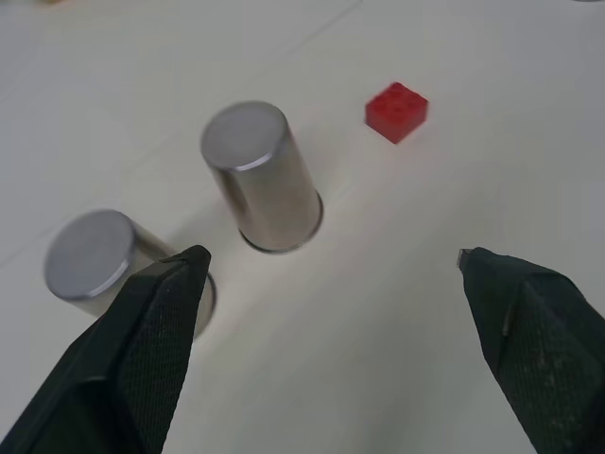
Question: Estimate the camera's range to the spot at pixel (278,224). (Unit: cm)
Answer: Depth: 21.6 cm.

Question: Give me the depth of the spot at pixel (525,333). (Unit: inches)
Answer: Close to 2.8 in.

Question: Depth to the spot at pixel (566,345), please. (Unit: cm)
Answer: The spot at pixel (566,345) sits about 6.0 cm away.

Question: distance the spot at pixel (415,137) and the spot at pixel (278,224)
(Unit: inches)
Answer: I get 4.6 in.

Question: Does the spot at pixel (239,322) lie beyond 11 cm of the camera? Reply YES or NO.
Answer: YES.

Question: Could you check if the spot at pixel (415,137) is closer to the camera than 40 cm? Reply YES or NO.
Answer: YES.

